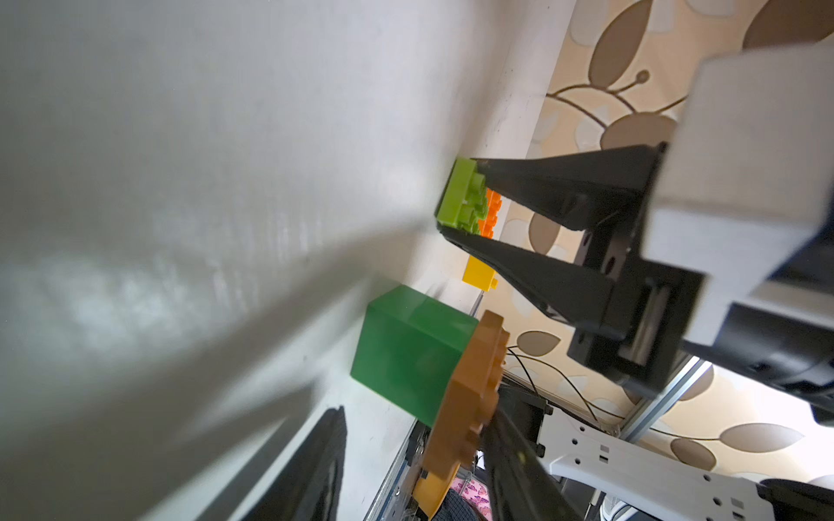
finger alignment to the brown brick at (469,387): Right 1.4 centimetres and up 2.5 centimetres
finger alignment to the dark green brick at (406,352): Left 0.4 centimetres and up 1.3 centimetres
TCP to the dark green brick at (406,352) along tool axis: 1.7 centimetres
